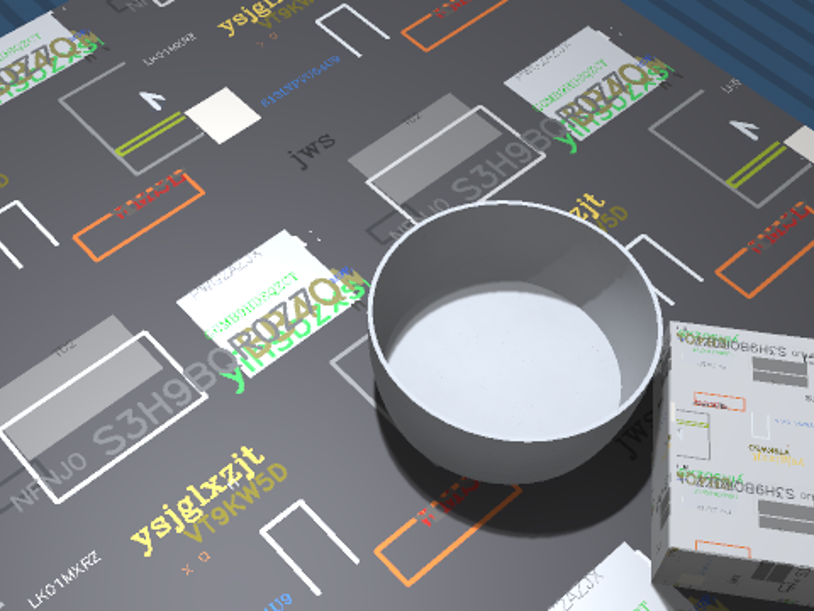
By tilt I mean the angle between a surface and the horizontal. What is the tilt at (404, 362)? 0°
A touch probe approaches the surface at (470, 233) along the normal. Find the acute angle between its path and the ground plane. 5°
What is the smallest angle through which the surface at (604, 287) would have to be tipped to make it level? 82°
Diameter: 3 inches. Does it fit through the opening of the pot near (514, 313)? yes
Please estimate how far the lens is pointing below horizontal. 54°
